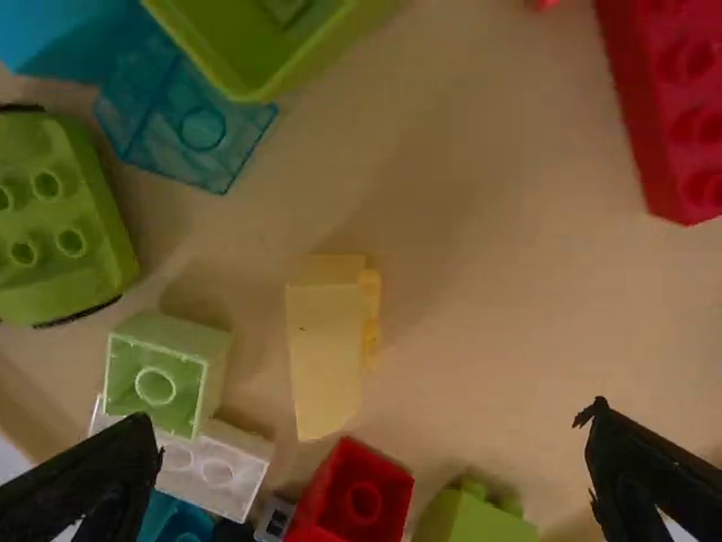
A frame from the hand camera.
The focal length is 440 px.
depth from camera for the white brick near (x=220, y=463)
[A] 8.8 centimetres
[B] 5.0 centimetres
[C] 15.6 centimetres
C
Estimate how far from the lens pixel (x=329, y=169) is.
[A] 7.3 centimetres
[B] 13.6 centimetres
B
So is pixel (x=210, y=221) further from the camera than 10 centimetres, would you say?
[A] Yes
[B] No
A
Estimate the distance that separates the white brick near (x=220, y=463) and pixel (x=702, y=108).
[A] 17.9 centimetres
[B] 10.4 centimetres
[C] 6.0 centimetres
A
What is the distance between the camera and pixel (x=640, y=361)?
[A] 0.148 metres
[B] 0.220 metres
A
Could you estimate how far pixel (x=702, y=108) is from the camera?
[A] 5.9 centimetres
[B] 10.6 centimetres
B
